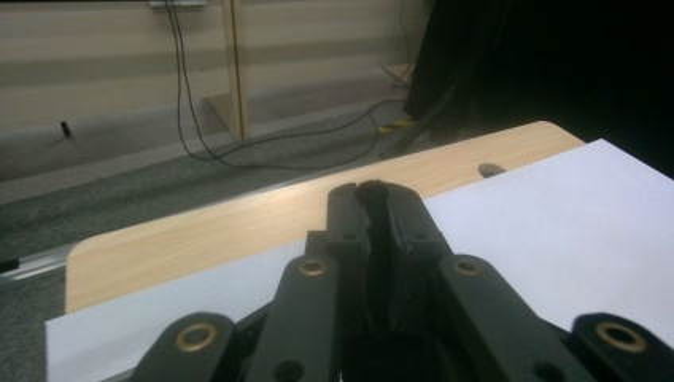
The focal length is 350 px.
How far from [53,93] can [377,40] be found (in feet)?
4.21

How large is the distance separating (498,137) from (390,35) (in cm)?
123.5

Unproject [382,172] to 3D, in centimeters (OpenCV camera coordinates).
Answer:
(6.4, -2.6, 49.8)

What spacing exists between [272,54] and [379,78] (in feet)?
3.29

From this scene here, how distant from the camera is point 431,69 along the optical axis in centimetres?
149.9

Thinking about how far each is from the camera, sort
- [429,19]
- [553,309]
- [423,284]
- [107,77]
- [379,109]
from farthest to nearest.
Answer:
[379,109] → [429,19] → [107,77] → [553,309] → [423,284]

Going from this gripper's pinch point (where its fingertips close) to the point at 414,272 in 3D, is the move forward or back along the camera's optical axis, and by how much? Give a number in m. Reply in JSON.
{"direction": "back", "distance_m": 0.034}

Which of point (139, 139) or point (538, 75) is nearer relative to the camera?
point (538, 75)

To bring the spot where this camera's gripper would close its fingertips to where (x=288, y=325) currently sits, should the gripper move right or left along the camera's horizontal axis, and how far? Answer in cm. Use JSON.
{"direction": "left", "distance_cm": 1.8}

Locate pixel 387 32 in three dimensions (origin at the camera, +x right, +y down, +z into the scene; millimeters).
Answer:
(233, -750, 1633)

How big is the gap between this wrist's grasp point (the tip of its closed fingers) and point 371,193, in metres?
0.007

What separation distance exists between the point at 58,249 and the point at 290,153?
2.918 ft

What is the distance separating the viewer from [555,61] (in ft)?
3.96

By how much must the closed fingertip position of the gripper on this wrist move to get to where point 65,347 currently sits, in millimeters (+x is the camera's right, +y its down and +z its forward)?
(-217, 112, 148)

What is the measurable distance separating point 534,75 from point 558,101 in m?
0.13

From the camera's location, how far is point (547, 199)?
18.29 inches

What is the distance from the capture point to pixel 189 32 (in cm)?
117.8

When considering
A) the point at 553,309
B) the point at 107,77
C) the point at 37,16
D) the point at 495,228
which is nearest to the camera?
the point at 553,309

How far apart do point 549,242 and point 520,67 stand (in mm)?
1160

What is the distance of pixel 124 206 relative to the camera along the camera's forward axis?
122.2 cm

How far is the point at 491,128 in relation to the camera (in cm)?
151.2

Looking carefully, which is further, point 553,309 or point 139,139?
point 139,139

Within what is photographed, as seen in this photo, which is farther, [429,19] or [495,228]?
[429,19]

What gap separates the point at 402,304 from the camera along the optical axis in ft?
0.27

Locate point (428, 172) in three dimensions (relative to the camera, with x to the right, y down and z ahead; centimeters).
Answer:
(13.3, -2.7, 51.0)

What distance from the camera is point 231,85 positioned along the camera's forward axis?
4.551ft

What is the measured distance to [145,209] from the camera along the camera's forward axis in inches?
48.07
